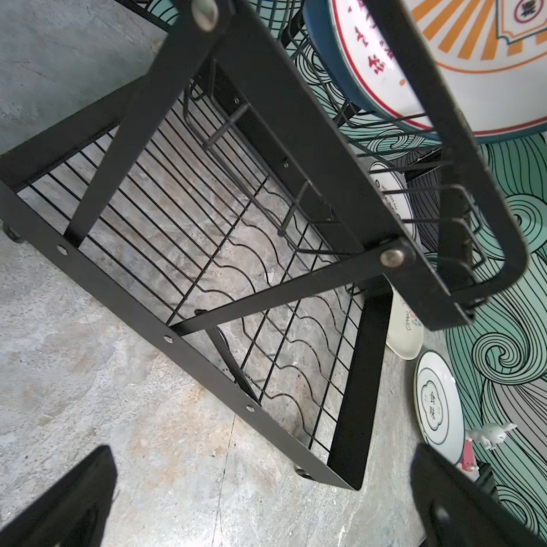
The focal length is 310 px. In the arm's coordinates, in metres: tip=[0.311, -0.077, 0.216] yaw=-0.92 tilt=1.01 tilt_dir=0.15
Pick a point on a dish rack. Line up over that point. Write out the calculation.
Dish rack: pixel (125, 308)
Spot straight below the gripper: (101, 430)
Gap right in the picture ≈ -0.008 m, ignoring height (the point only appears right of the landing spot because of the viewpoint)
Gap up in the picture ≈ 0.083 m
Picture right, in the arm's axes = (cos(yaw), sin(yaw)) = (cos(-0.92), sin(-0.92)) = (0.606, -0.796)
Picture up, in the arm's axes = (-sin(yaw), cos(yaw)) = (0.796, 0.606)
Move = gap right × picture right + gap up × picture up = -0.008 × (0.606, -0.796) + 0.083 × (0.796, 0.606) = (0.061, 0.057) m
Goal = tip + move = (0.311, -0.077) + (0.061, 0.057) = (0.372, -0.020) m
Distance to move = √(0.061² + 0.057²) = 0.083 m
Lined up to begin with (within 0.02 m)? 0.083 ≥ 0.02, so no
